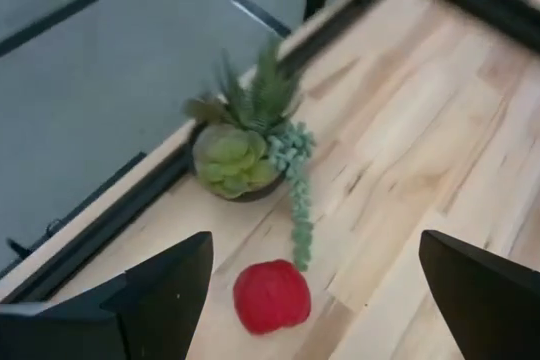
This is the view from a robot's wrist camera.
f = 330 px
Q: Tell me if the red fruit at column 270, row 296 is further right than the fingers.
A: No.
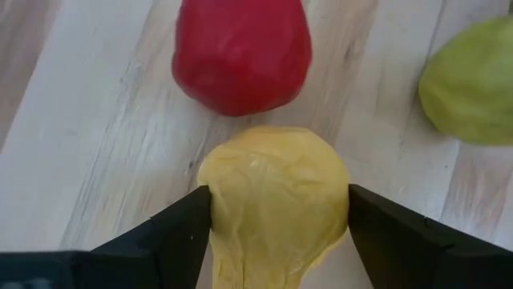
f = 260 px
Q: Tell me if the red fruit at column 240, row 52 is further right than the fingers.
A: No.
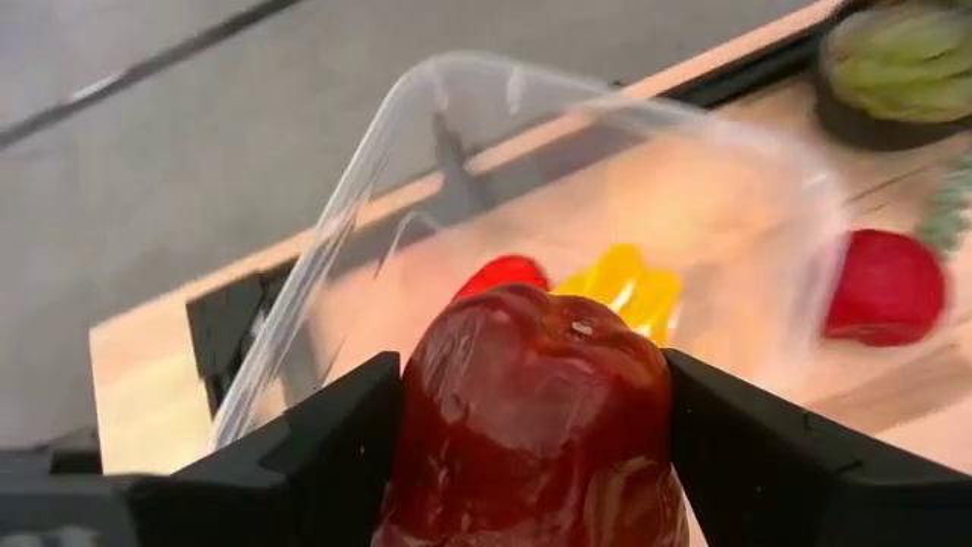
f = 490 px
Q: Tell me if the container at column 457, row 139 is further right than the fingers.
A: No.
